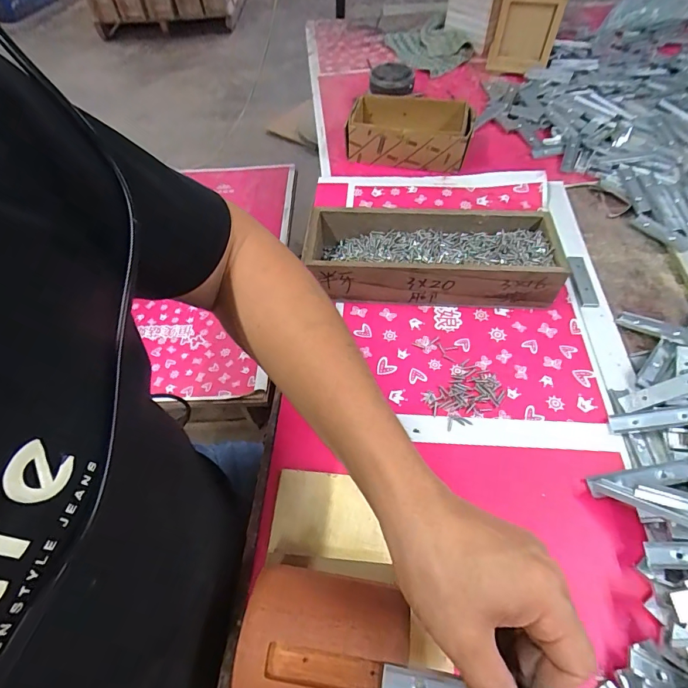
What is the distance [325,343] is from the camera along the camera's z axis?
0.919 ft

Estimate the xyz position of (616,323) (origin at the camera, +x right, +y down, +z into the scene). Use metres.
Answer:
(0.313, -0.023, 0.483)

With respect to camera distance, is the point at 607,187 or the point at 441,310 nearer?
the point at 441,310

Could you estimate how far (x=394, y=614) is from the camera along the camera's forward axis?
250 mm

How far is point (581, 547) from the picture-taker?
34.8 centimetres

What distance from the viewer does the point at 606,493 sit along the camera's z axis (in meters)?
0.352

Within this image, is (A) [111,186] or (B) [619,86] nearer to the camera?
(A) [111,186]

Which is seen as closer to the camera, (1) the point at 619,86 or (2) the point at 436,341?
(2) the point at 436,341

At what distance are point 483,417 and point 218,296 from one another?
275 millimetres

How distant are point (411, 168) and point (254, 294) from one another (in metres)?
0.477

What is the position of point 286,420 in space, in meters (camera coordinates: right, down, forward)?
(-0.056, 0.075, 0.411)

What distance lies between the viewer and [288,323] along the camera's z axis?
28.1 cm

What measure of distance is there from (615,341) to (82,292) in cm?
50.4

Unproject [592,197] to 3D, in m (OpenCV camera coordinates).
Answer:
(0.364, -0.216, 0.618)

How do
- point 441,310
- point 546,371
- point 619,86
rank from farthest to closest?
point 619,86
point 441,310
point 546,371

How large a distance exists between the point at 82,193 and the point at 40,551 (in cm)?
16.5

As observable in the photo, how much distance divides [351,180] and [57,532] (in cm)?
58.5

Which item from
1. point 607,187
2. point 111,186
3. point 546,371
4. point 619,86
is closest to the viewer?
point 111,186

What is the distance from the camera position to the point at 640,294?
0.508 metres

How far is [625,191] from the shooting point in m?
0.597

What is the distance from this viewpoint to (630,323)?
47.2cm

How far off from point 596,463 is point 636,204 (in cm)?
39.0

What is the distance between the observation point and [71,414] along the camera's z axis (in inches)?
7.21
